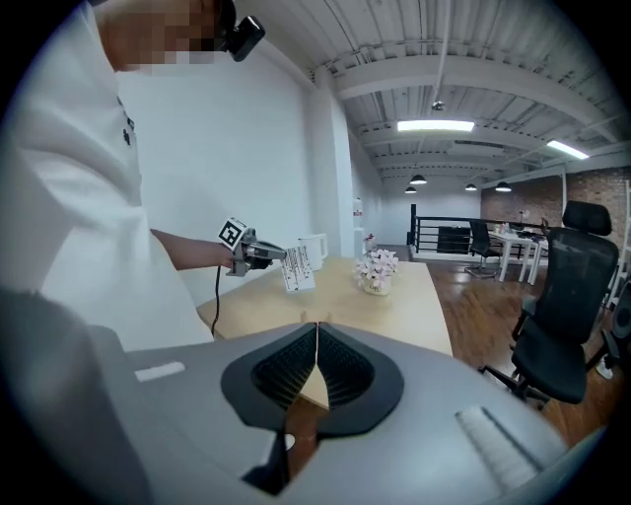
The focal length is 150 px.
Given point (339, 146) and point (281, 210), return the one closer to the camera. Point (281, 210)
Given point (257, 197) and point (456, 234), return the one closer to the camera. Point (257, 197)
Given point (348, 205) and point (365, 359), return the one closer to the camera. Point (365, 359)
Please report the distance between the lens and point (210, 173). Around 61.8 cm
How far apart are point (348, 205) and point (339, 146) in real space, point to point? Around 65.2 cm
